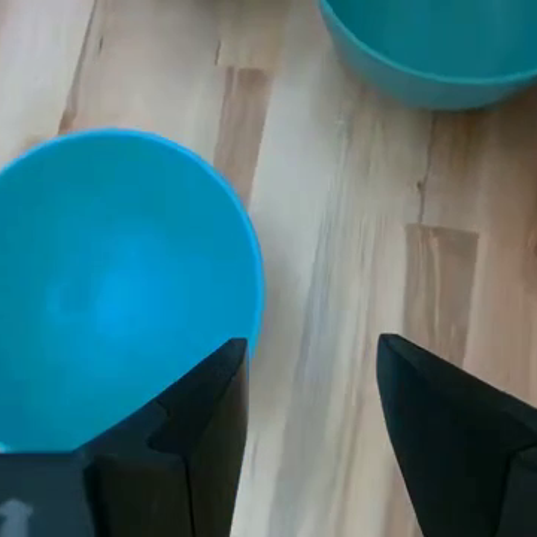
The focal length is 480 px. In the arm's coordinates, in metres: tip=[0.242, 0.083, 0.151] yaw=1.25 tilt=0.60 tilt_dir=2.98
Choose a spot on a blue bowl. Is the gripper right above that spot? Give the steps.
Blue bowl: pixel (96, 285)
Spot straight below the gripper: (318, 379)
Error right in the image ≈ -0.124 m
Error up in the image ≈ 0.052 m
Image right, in the arm's axes = (cos(yaw), sin(yaw)) = (cos(1.25), sin(1.25)) = (0.315, 0.949)
Image up, in the arm's axes = (-sin(yaw), cos(yaw)) = (-0.949, 0.315)
Move = error right × image right + error up × image up = -0.124 × (0.315, 0.949) + 0.052 × (-0.949, 0.315) = (-0.088, -0.101) m
Target = tip + move = (0.242, 0.083) + (-0.088, -0.101) = (0.154, -0.018) m
Length of the move = √((-0.088)² + (-0.101)²) = 0.134 m
Lined up (within 0.02 m)? 0.134 ≥ 0.02, so no
